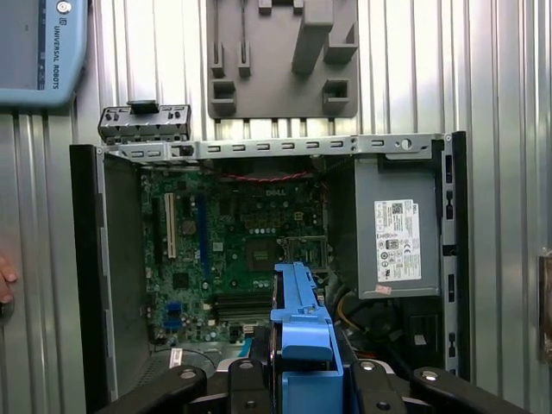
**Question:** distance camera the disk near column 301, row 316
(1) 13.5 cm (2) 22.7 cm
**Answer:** (1) 13.5 cm

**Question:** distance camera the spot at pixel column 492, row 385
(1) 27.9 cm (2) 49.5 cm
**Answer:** (2) 49.5 cm

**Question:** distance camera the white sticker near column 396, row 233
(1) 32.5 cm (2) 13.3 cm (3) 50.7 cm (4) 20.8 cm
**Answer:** (1) 32.5 cm

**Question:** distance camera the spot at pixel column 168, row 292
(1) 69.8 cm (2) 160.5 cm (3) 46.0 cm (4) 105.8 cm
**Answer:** (3) 46.0 cm

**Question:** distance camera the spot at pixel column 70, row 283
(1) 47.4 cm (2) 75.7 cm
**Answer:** (1) 47.4 cm

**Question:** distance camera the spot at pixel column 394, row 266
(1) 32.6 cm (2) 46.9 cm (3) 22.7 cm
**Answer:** (1) 32.6 cm

